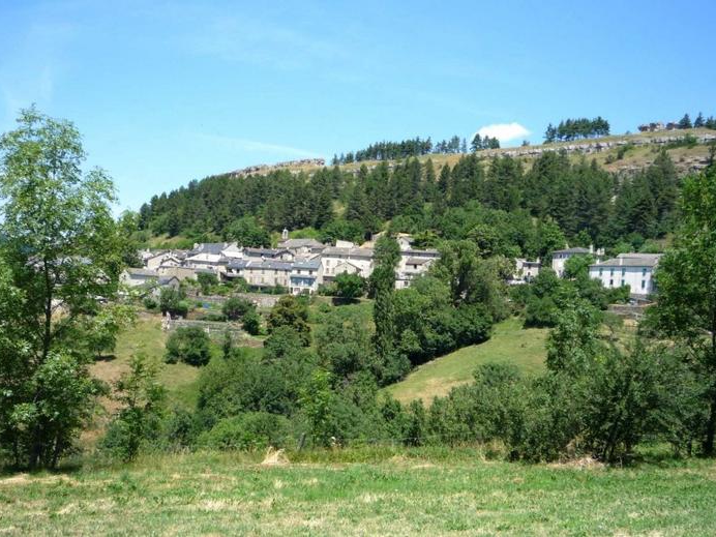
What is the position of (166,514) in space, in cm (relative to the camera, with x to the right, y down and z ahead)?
(-310, 398, 1045)

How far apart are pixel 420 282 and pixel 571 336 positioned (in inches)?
1522

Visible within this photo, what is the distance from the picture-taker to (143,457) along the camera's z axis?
15785mm

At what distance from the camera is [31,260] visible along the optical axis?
1421 cm

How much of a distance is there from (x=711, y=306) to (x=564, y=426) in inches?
193

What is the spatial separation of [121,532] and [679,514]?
8.37 m

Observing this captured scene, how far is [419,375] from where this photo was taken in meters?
55.5

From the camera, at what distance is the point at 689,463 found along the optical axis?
551 inches

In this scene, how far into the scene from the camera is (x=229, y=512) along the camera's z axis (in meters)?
10.6

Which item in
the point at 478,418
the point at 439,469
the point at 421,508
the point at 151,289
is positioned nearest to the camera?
the point at 421,508

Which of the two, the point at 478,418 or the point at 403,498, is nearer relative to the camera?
the point at 403,498

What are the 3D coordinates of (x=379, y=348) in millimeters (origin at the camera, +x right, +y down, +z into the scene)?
(1961, 7316, 58717)

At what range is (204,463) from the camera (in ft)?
50.5

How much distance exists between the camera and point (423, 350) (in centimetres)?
5994

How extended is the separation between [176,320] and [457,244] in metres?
30.5

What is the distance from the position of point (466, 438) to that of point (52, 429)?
13181 millimetres

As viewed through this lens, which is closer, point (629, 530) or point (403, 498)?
point (629, 530)

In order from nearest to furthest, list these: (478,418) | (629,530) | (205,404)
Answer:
(629,530)
(478,418)
(205,404)

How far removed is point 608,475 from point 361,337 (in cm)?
4493

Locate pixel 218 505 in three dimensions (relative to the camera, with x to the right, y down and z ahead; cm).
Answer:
(-240, 409, 1112)

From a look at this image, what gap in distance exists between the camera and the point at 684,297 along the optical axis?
15.9 m

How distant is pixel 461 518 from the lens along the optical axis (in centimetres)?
998
